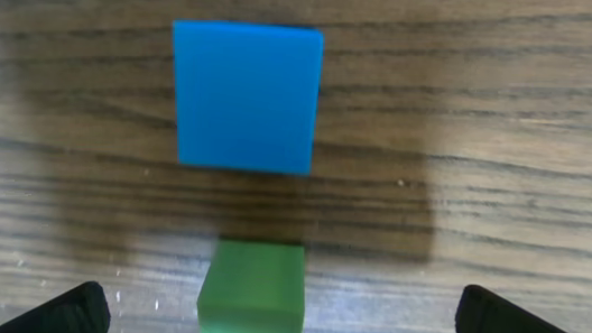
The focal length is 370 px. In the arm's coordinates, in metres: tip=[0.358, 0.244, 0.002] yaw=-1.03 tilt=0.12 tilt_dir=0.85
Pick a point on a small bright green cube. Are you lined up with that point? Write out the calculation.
Small bright green cube: pixel (252, 313)
Where the gripper would land: (281, 302)
Gap right in the picture ≈ -0.007 m
Gap up in the picture ≈ 0.004 m
Picture right, in the arm's axes = (cos(yaw), sin(yaw)) = (cos(-1.03), sin(-1.03)) = (0.515, -0.857)
Picture up, in the arm's axes = (-sin(yaw), cos(yaw)) = (0.857, 0.515)
Move = gap right × picture right + gap up × picture up = -0.007 × (0.515, -0.857) + 0.004 × (0.857, 0.515) = (0.000, 0.008) m
Target = tip + move = (0.358, 0.244) + (0.000, 0.008) = (0.358, 0.252) m
Distance to move = √(0.000² + 0.008²) = 0.008 m
Lined up (within 0.02 m)? 0.008 < 0.02, so yes
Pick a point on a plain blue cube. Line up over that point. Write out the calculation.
Plain blue cube: pixel (249, 96)
Where the gripper would land: (281, 302)
Gap right in the picture ≈ -0.006 m
Gap up in the picture ≈ 0.055 m
Picture right, in the arm's axes = (cos(yaw), sin(yaw)) = (cos(-1.03), sin(-1.03)) = (0.515, -0.857)
Picture up, in the arm's axes = (-sin(yaw), cos(yaw)) = (0.857, 0.515)
Move = gap right × picture right + gap up × picture up = -0.006 × (0.515, -0.857) + 0.055 × (0.857, 0.515) = (0.044, 0.033) m
Target = tip + move = (0.358, 0.244) + (0.044, 0.033) = (0.402, 0.277) m
Distance to move = √(0.044² + 0.033²) = 0.055 m
Lined up to begin with (within 0.02 m)? 0.055 ≥ 0.02, so no
